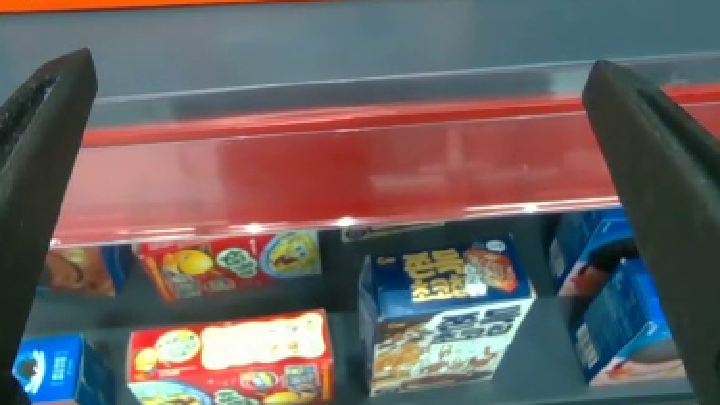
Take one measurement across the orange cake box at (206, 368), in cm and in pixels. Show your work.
Real size ≈ 14.0 cm
Edges: (127, 378), (333, 353)
Size in pixels = √((333 − 127)² + (378 − 353)²) = 208 px
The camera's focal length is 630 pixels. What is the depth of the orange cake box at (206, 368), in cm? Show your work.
Depth = focal length × real size / size in pixels = 630 × 14.0 / 208 = 42.4 cm
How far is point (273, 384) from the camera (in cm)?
43.9
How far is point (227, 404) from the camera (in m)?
0.454
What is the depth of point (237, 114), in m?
0.181
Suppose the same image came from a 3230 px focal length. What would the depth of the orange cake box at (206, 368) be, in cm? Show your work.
Depth = focal length × real size / size in pixels = 3230 × 14.0 / 208 = 217.4 cm
